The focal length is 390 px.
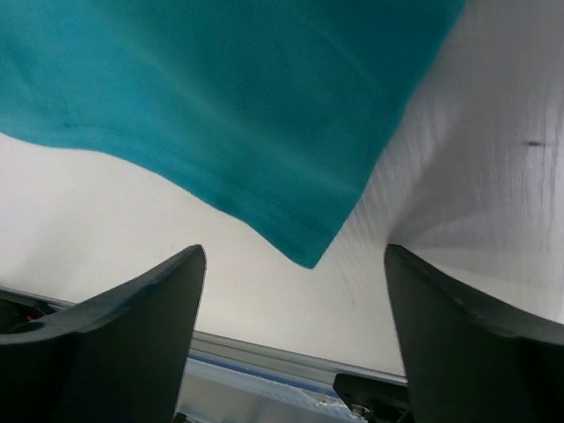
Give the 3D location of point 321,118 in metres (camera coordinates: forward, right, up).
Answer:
(0.118, 0.012, 0.028)

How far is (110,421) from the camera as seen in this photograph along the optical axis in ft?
0.264

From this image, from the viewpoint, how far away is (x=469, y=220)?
0.133m

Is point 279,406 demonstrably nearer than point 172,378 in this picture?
No

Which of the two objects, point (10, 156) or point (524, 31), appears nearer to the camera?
point (524, 31)

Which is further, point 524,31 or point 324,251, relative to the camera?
point 324,251

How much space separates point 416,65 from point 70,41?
0.110 metres

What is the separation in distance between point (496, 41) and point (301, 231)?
97 millimetres

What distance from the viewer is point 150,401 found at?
10.1 cm

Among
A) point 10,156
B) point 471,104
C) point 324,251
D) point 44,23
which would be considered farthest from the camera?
point 10,156

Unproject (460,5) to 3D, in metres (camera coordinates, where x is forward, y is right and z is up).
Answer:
(0.084, 0.039, 0.045)

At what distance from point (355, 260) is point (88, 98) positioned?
0.128 meters

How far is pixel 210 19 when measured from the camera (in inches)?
4.13

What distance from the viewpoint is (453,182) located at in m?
0.124

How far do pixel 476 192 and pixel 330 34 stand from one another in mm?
69

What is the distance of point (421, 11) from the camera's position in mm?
87

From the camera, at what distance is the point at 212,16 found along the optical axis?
0.342 ft

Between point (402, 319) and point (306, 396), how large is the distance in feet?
0.875

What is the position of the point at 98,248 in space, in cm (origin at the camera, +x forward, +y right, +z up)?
(28.6, -13.2, -2.7)

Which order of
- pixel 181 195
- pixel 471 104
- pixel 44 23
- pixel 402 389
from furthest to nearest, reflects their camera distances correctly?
pixel 402 389, pixel 181 195, pixel 44 23, pixel 471 104

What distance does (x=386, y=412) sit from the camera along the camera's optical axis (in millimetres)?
284

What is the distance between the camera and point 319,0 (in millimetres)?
92

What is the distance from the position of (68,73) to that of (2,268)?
16.40 inches
